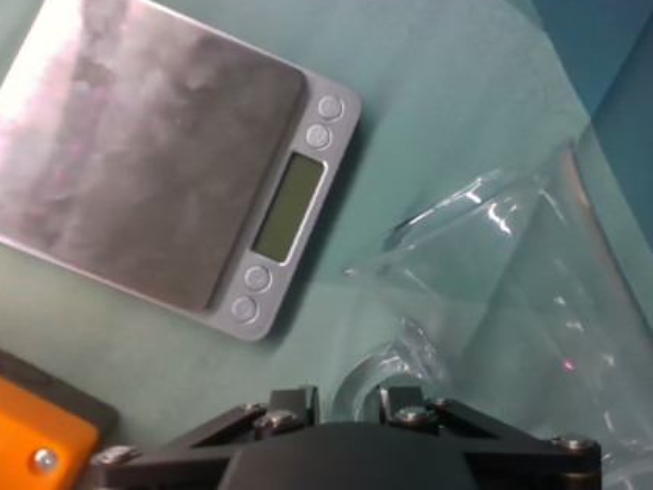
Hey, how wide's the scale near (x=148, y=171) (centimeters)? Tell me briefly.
Around 12.4 centimetres, I'd say.
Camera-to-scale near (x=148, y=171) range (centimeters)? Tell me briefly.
25.9 centimetres, roughly.
